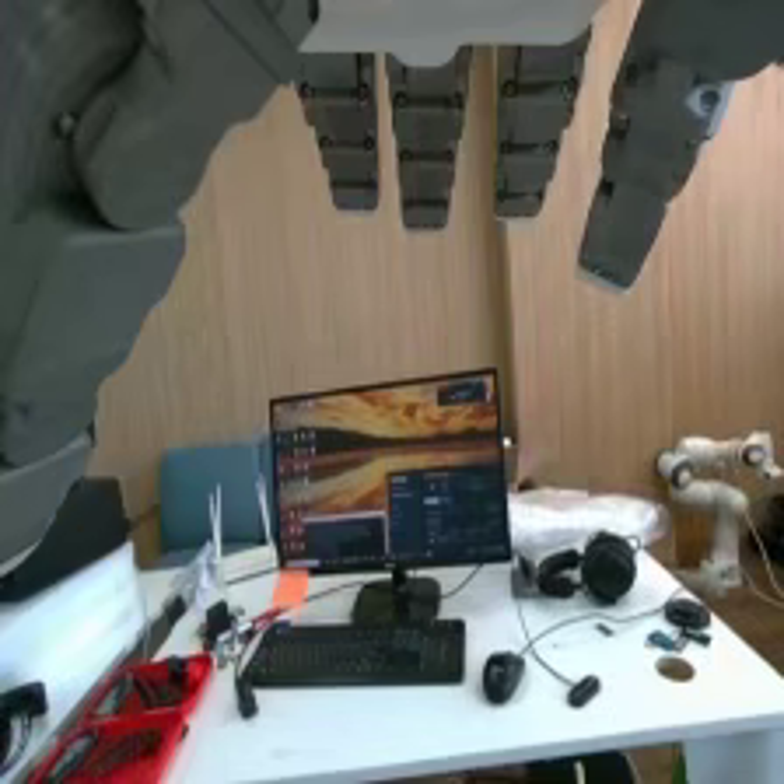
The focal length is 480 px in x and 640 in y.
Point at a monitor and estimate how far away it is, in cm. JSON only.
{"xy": [397, 477], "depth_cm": 109.7}
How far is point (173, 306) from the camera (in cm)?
270.4
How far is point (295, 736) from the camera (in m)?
0.804
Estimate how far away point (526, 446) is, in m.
2.403
